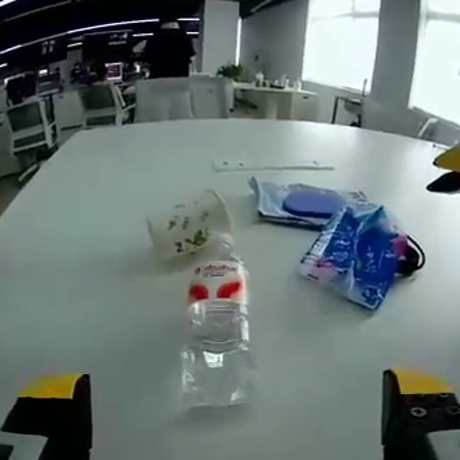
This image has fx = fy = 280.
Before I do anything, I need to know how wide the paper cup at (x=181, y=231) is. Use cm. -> 5.5 cm
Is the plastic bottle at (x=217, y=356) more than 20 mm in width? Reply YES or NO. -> YES
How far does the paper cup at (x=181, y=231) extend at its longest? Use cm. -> 8.9 cm
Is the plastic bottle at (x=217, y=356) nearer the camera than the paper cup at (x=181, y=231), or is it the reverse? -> the plastic bottle
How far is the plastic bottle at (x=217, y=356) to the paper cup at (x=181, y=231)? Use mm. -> 160 mm
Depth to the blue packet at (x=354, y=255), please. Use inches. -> 11.2 in
